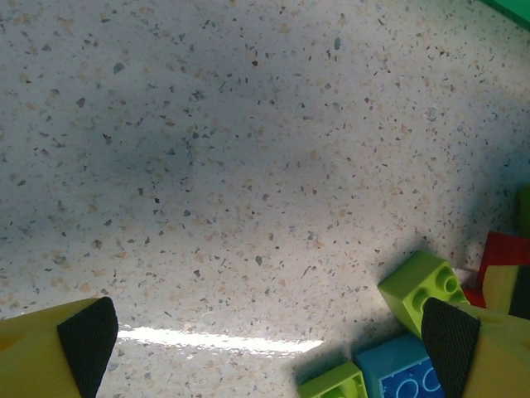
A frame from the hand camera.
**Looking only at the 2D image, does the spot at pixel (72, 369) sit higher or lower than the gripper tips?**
lower

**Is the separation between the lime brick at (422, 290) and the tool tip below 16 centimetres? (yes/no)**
yes

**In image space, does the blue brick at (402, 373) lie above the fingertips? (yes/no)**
no

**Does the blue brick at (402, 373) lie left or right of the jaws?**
right

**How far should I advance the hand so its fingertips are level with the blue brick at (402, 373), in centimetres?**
3.3 centimetres

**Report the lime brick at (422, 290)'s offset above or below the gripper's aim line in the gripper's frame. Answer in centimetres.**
3.6 centimetres down

